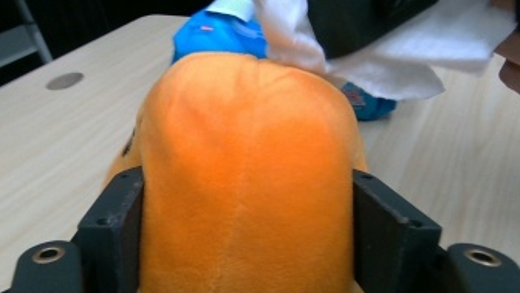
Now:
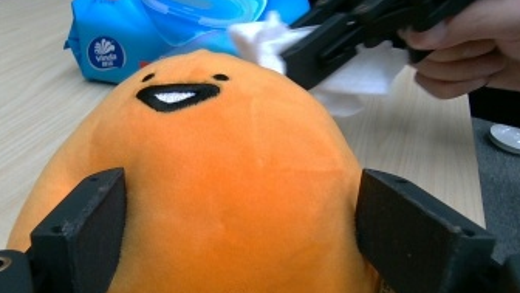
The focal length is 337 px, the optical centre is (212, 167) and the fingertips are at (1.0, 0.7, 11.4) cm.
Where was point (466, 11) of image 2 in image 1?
out of view
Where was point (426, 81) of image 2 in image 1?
[519, 75]
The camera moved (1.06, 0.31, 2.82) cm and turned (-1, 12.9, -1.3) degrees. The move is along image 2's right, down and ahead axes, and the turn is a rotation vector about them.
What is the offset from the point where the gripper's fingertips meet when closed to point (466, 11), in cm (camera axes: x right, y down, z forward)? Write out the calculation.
In image 1: out of view, so can't triangulate
Depth by eye ≈ 16.2 cm
Right of the camera ≈ 12.4 cm
Down from the camera ≈ -7.6 cm
From the fingertips = (right, down, depth) − fingertips = (12.4, -7.6, 16.2) − (1.0, 0.7, 11.4) = (11.4, -8.3, 4.8) cm
Is that point where the fingertips would close? no
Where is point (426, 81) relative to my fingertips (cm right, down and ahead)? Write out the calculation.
In image 1: (519, 75)
Lens distortion: too large to triangulate
Depth by eye ≈ 21.8 cm
Right of the camera ≈ 14.0 cm
Down from the camera ≈ -5.6 cm
From the fingertips = (right, down, depth) − fingertips = (14.0, -5.6, 21.8) − (1.0, 0.7, 11.4) = (13.0, -6.3, 10.4) cm
Is that point where the fingertips would close? no
